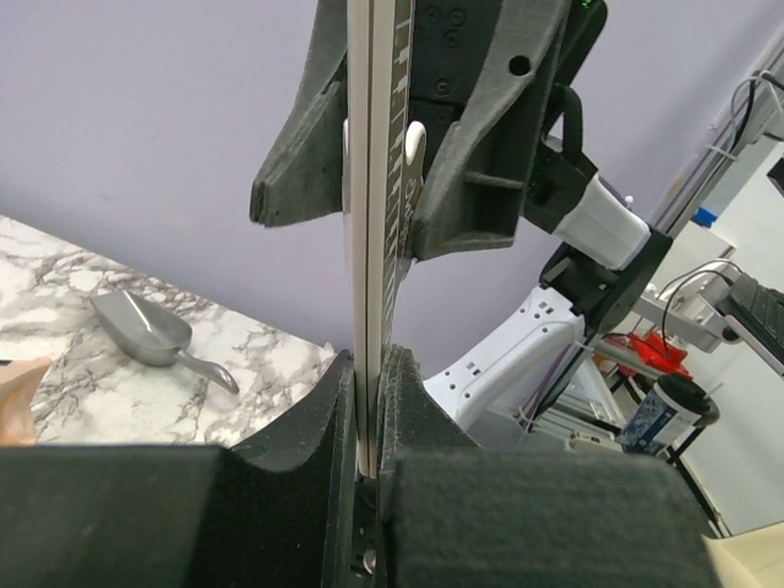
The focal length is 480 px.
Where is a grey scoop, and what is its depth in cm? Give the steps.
Pixel: (151, 333)
Opposite edges: (91, 305), (230, 374)
Apparent size = sqrt((230 - 91)^2 + (374 - 305)^2) = 155 px
Physical size ≈ 19.4 cm
Depth = focal length * physical size / apparent size = 480 * 19.4 / 155 = 60.1 cm
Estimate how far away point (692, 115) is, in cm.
62.8
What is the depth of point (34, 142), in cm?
71.6
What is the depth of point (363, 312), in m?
0.11
